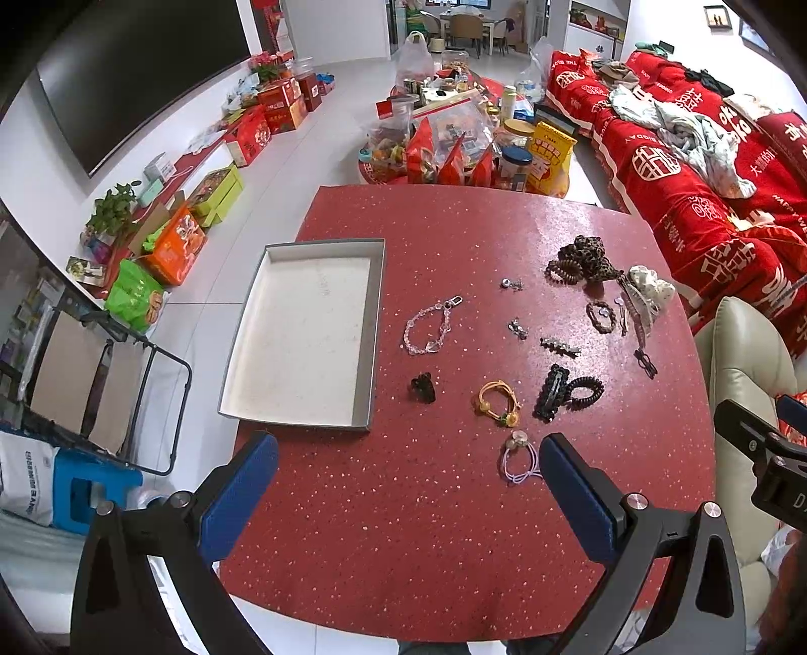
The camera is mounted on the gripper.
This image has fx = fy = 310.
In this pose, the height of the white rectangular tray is 2.2 cm.
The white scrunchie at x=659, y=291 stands 4.6 cm high.
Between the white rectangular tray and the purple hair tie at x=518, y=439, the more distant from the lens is the white rectangular tray.
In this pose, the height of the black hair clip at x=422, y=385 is 2.9 cm.
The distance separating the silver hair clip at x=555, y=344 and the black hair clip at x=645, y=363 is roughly 16.9 cm.
